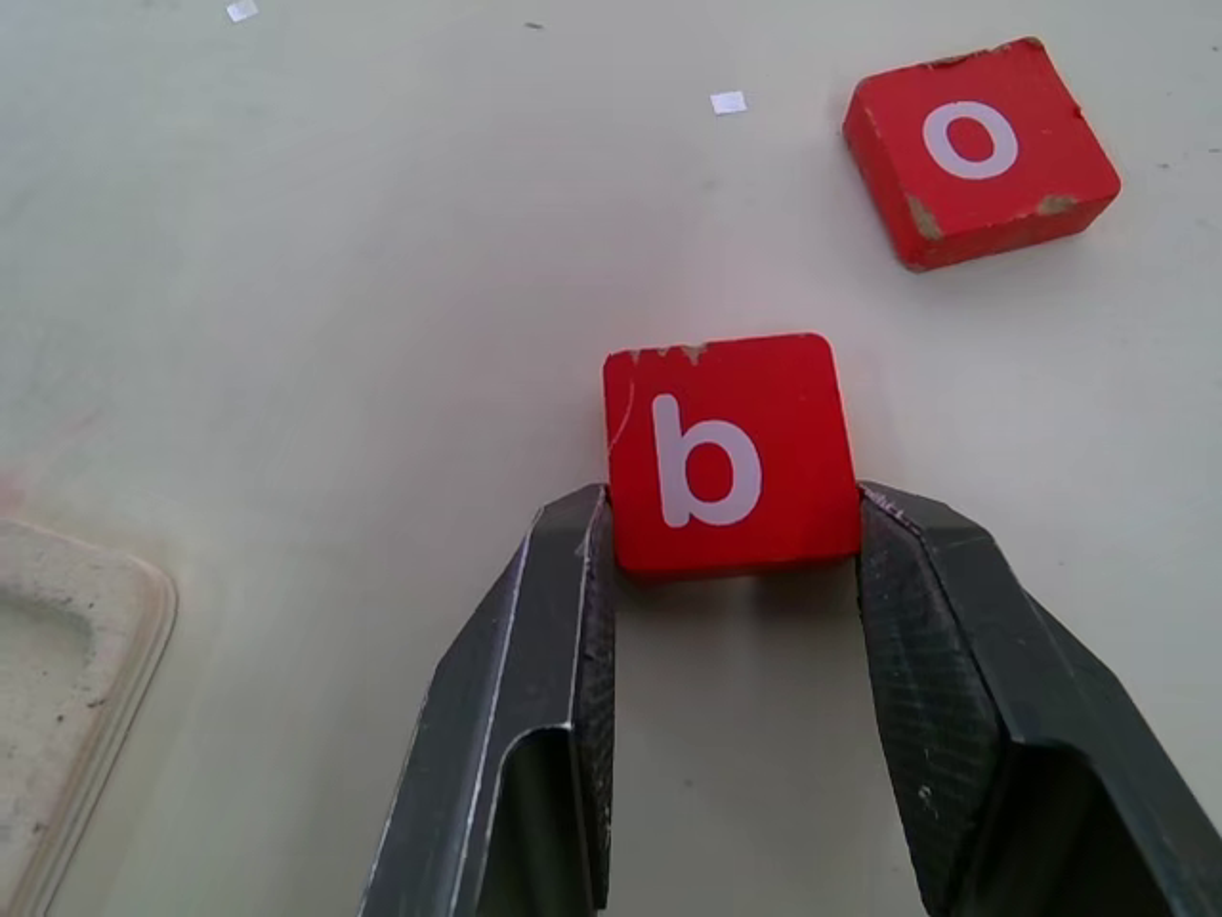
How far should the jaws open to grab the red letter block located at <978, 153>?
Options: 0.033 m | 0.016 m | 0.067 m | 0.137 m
0.033 m
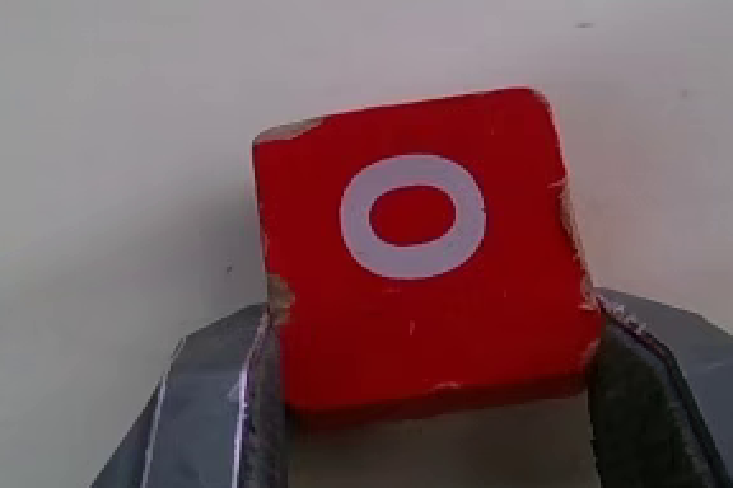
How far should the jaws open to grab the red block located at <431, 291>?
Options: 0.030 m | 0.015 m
0.030 m
